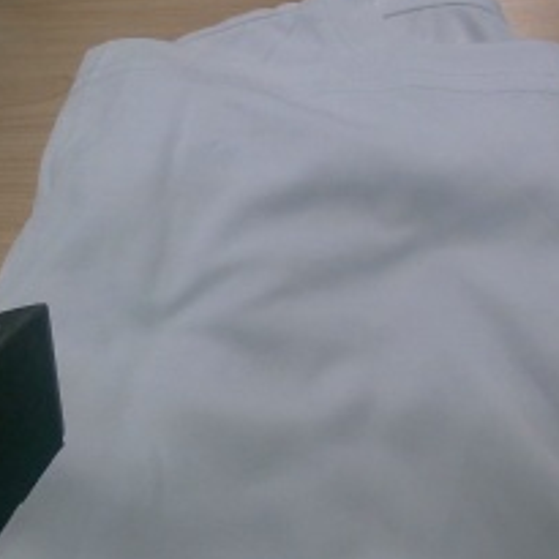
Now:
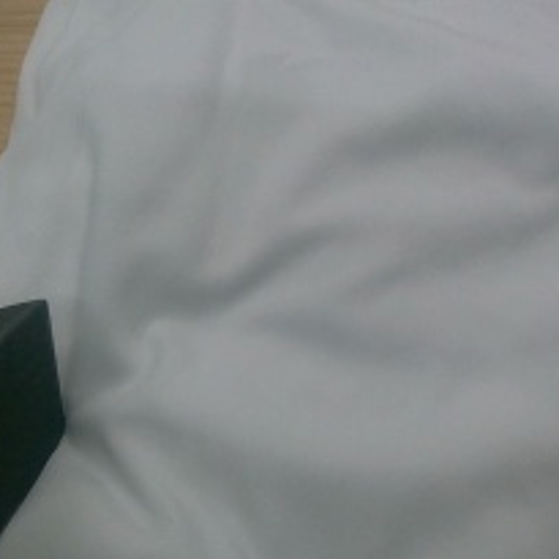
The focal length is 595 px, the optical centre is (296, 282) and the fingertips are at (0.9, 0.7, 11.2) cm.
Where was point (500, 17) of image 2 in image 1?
[377, 106]
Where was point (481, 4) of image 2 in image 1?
[365, 96]
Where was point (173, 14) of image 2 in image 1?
[143, 117]
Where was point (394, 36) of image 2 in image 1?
[297, 125]
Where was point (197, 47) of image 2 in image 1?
[159, 140]
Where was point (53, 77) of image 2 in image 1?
[62, 166]
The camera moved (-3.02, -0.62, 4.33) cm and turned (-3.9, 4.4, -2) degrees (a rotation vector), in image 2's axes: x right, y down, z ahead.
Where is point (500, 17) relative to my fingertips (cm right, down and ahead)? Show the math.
Same point in image 1: (377, 106)
Lens distortion: small
Corrected for the turn = (377, 106) rotated by (3.9, -4.4, 2) degrees = (339, 65)
Shift in x = 339 - 500 = -161 px
Pixels from centre = 339 - 296 = 43 px
Depth = (focal length * move right - pixels from centre * move ahead) / shift = (595 * (-3.02) - 43 * 4.33) / (-161) = (-1796.9 - 186.19) / (-161) = -1983.09 / (-161) = 12.3 cm
Right of the camera = (x - centre x) * depth / focal length = (500 - 296) * 12.3 / 595 = 4.2 cm
Down from the camera = (y - centre y) * depth / focal length = (17 - 282) * 12.3 / 595 = -5.5 cm
From the fingertips = (right, down, depth) - fingertips = (4.2, -5.5, 12.3) - (0.9, 0.7, 11.2) = (3.3, -6.2, 1.1) cm
Is that point where the fingertips would close? no
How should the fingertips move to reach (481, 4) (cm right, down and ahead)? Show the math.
Same point in image 1: (365, 96)
Lens distortion: small
Corrected for the turn = (365, 96) rotated by (3.9, -4.4, 2) degrees = (327, 54)
Shift in x = 327 - 481 = -154 px
Pixels from centre = 327 - 296 = 31 px
Depth = (focal length * move right - pixels from centre * move ahead) / shift = (595 * (-3.02) - 31 * 4.33) / (-154) = (-1796.9 - 134.23) / (-154) = -1931.13 / (-154) = 12.5 cm
Right of the camera = (x - centre x) * depth / focal length = (481 - 296) * 12.5 / 595 = 3.9 cm
Down from the camera = (y - centre y) * depth / focal length = (4 - 282) * 12.5 / 595 = -5.8 cm
From the fingertips = (right, down, depth) - fingertips = (3.9, -5.8, 12.5) - (0.9, 0.7, 11.2) = (3.0, -6.5, 1.3) cm
Is that point where the fingertips would close? no
